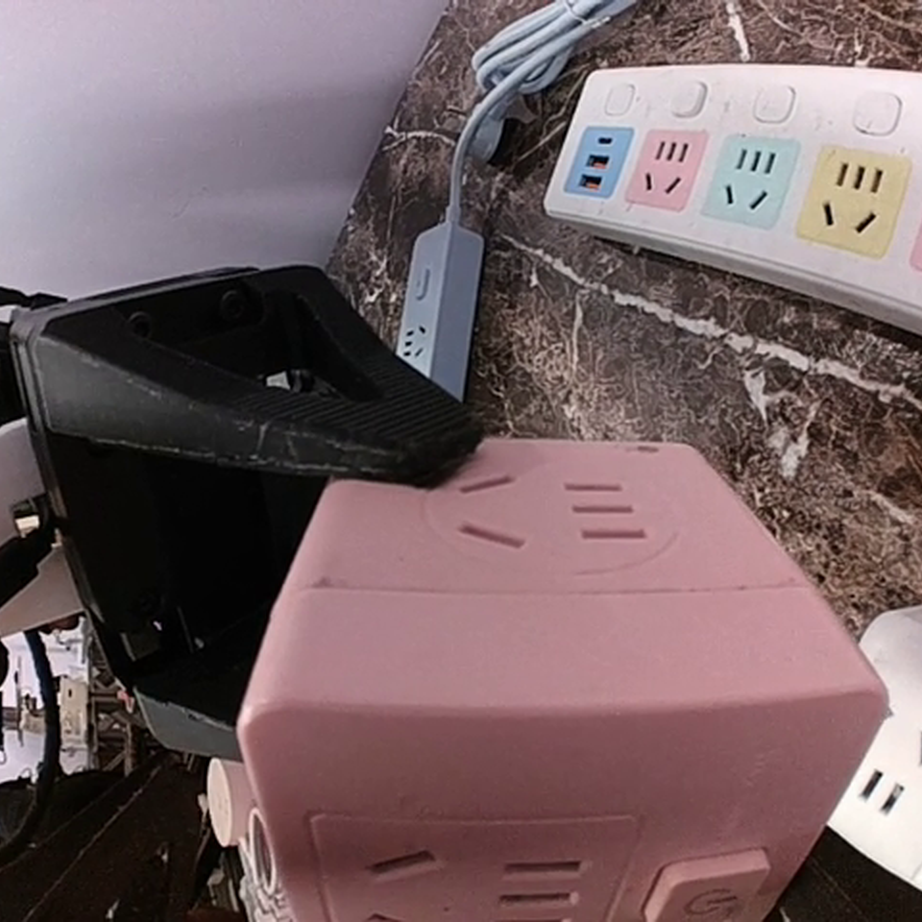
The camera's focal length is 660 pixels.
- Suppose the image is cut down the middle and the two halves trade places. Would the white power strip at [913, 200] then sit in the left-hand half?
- Yes
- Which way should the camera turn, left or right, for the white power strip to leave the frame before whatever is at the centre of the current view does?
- Left
